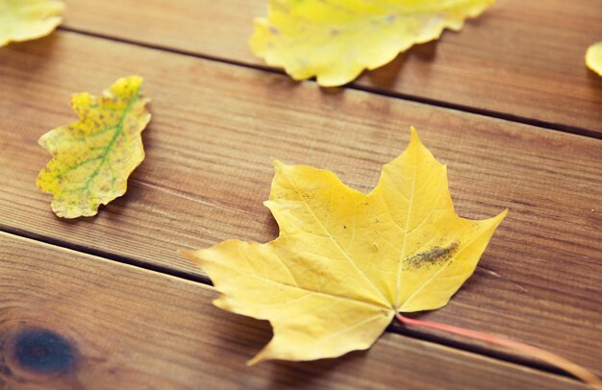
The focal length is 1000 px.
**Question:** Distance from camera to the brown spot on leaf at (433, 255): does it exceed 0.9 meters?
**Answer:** Nope.

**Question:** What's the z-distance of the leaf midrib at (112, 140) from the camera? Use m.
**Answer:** 0.417

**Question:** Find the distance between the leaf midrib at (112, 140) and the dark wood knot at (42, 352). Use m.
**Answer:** 0.096

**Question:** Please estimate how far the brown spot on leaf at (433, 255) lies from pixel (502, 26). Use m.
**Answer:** 0.136

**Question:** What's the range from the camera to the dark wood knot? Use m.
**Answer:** 0.366

